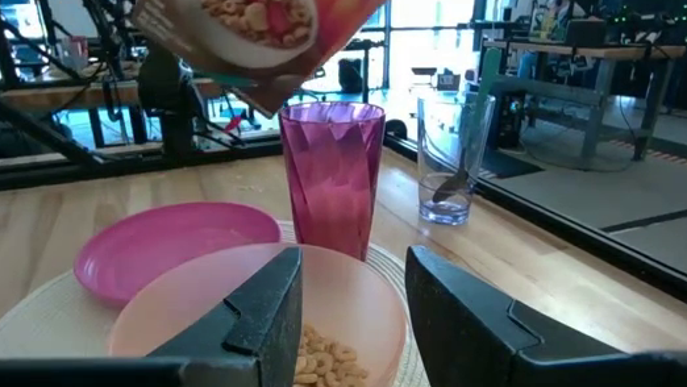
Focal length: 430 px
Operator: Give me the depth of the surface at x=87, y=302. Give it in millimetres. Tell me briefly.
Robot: Measured from the camera, the surface at x=87, y=302 is 365 millimetres away.
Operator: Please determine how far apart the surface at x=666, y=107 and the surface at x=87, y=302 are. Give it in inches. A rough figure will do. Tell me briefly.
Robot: The 3D distance between the surface at x=666, y=107 and the surface at x=87, y=302 comes to 212 inches.
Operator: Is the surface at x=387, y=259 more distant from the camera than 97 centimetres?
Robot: nope
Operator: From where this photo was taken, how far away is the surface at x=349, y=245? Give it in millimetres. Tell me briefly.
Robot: The distance from the camera to the surface at x=349, y=245 is 370 millimetres.
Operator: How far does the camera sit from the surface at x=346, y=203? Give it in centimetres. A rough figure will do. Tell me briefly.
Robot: In this image, the depth of the surface at x=346, y=203 is roughly 35 centimetres.
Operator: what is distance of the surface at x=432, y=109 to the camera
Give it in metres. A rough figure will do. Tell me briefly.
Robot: From the lens, the surface at x=432, y=109 is about 0.48 metres away.
